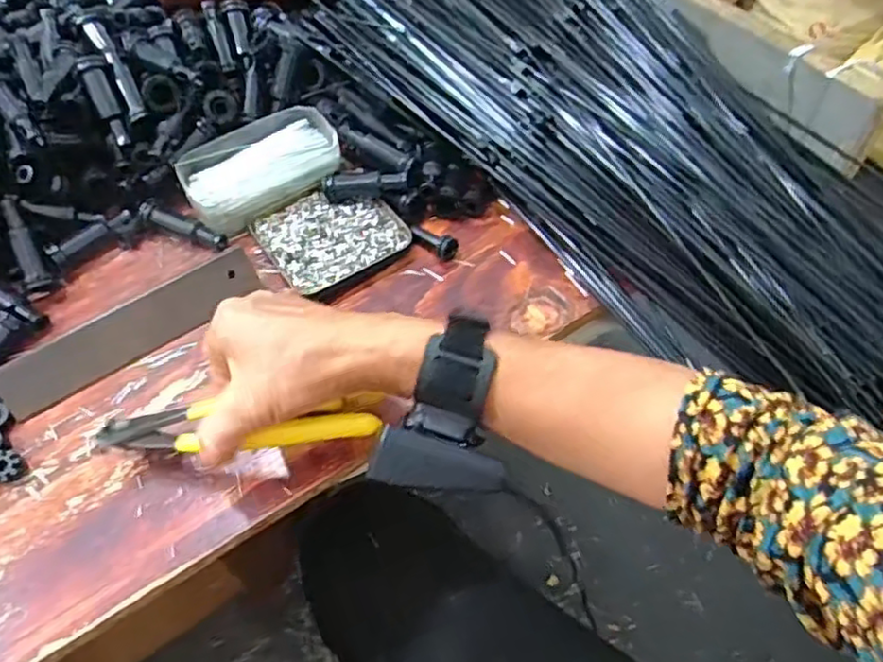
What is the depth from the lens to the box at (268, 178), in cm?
51.7
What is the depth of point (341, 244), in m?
0.492
